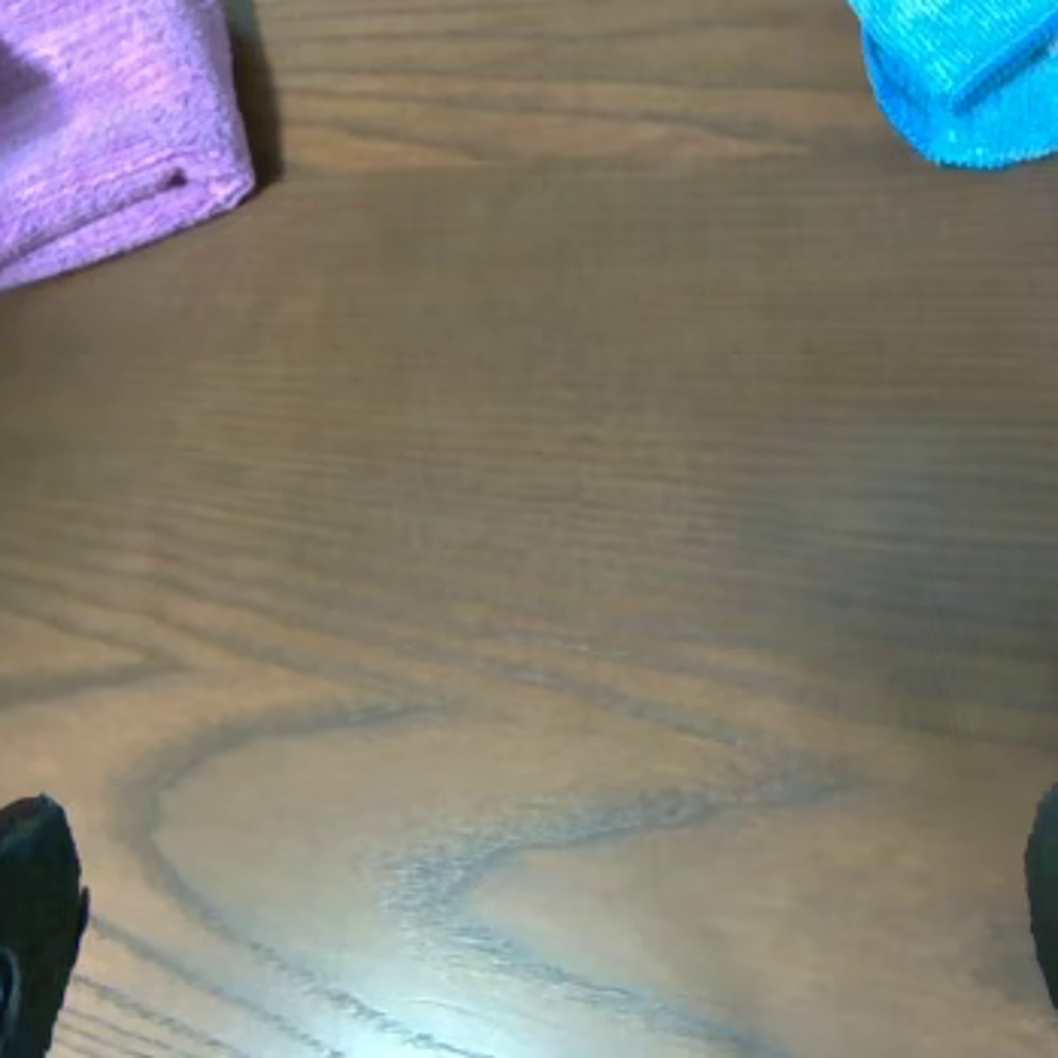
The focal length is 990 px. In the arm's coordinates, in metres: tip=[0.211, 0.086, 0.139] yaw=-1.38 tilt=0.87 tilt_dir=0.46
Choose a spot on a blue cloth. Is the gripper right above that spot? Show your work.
Blue cloth: pixel (998, 86)
Spot straight below the gripper: (728, 903)
Gap right in the image ≈ 0.089 m
Gap up in the image ≈ 0.203 m
Image right, in the arm's axes = (cos(yaw), sin(yaw)) = (cos(-1.38), sin(-1.38)) = (0.190, -0.982)
Image up, in the arm's axes = (-sin(yaw), cos(yaw)) = (0.982, 0.190)
Move = gap right × image right + gap up × image up = 0.089 × (0.190, -0.982) + 0.203 × (0.982, 0.190) = (0.216, -0.049) m
Goal = tip + move = (0.211, 0.086) + (0.216, -0.049) = (0.427, 0.037) m
Distance to move = √(0.216² + (-0.049)²) = 0.221 m
Lined up (within 0.02 m)? 0.221 ≥ 0.02, so no
